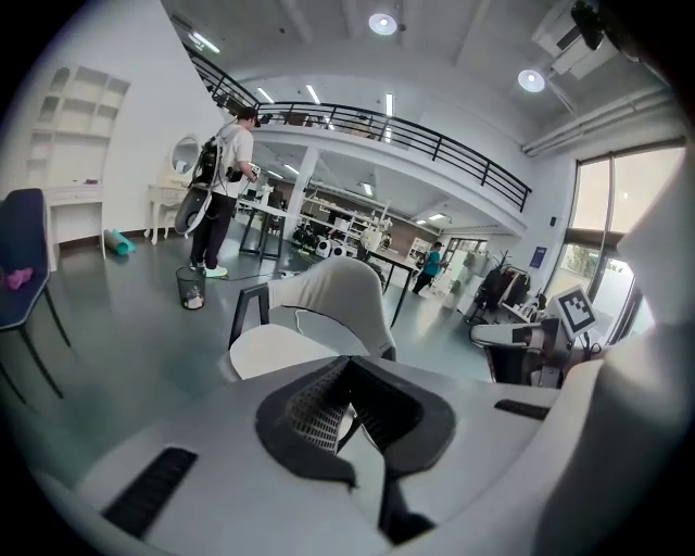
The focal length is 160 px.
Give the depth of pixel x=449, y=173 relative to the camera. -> About 2.7 meters.
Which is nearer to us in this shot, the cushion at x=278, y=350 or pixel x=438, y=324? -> The cushion at x=278, y=350.
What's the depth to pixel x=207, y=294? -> About 1.2 meters.
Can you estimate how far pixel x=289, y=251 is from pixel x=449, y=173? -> About 3.6 meters.
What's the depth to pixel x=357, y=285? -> About 0.7 meters.
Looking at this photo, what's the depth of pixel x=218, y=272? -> About 1.5 meters.
